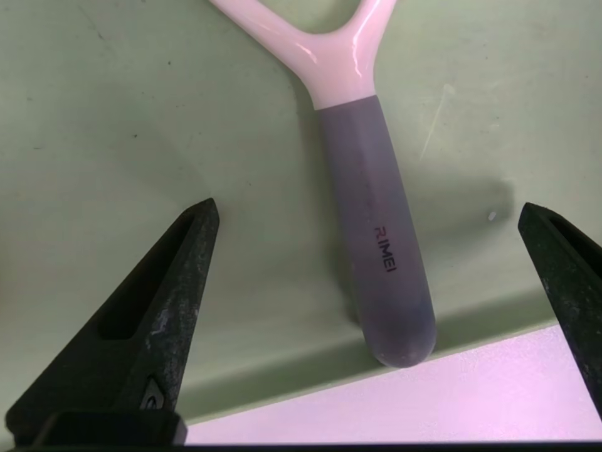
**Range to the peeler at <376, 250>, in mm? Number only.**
112

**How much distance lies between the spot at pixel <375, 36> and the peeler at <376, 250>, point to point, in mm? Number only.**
57

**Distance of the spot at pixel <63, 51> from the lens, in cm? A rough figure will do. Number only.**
11

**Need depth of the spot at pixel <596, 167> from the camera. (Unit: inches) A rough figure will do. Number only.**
5

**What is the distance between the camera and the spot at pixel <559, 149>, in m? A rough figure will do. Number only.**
0.12

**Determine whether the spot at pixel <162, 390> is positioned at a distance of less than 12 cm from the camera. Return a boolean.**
True

